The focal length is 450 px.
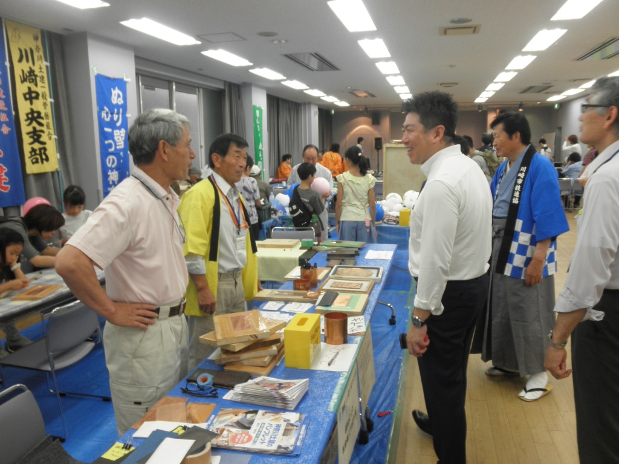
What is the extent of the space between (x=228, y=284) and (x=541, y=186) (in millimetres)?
1826

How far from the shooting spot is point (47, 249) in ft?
12.2

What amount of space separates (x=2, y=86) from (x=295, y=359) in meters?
4.52

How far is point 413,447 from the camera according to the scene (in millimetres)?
2387

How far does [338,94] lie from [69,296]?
34.6ft

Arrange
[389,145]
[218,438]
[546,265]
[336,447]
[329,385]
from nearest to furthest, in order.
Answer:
[218,438] → [329,385] → [336,447] → [546,265] → [389,145]

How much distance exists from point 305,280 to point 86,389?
6.01ft

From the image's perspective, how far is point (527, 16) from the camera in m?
4.92

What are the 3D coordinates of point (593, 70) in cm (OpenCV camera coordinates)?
(569, -323, 900)

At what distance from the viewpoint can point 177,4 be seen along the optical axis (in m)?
4.28

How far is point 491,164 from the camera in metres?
5.09

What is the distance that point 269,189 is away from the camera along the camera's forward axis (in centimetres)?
708

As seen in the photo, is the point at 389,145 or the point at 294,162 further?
the point at 294,162

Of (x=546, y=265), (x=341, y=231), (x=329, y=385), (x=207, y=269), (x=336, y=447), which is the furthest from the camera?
(x=341, y=231)

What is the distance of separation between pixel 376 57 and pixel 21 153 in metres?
5.19

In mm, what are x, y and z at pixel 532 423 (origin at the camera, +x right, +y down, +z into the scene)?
(1285, 1104, 2584)

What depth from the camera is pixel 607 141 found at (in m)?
1.51

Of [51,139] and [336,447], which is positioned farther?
[51,139]

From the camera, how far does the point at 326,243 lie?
12.4 ft

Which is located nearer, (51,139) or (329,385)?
(329,385)

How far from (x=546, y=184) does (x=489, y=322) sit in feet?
3.14

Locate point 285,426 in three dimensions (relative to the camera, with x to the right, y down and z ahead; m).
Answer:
(-0.07, 0.57, 1.31)

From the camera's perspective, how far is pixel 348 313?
213 centimetres
